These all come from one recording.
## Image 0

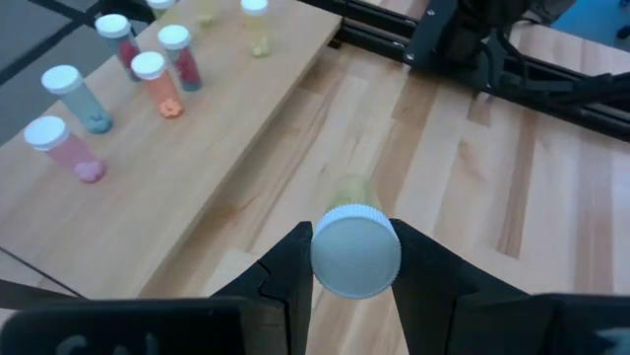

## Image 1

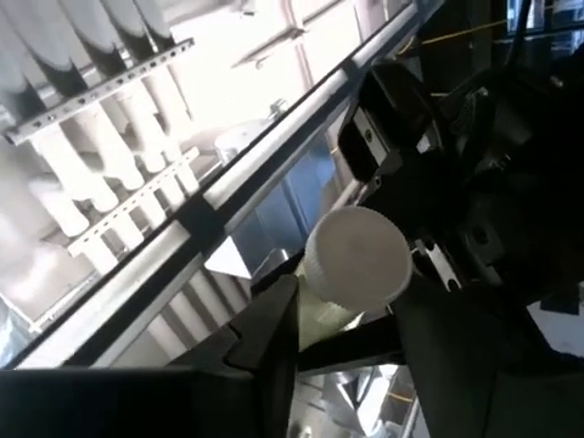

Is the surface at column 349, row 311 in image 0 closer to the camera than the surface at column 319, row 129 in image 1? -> Yes.
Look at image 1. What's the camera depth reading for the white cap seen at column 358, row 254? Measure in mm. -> Around 94 mm.
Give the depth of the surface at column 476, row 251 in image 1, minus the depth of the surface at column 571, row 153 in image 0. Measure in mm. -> -228 mm.
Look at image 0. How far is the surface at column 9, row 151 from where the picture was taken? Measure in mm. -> Around 288 mm.
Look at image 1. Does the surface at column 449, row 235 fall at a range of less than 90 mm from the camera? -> No.
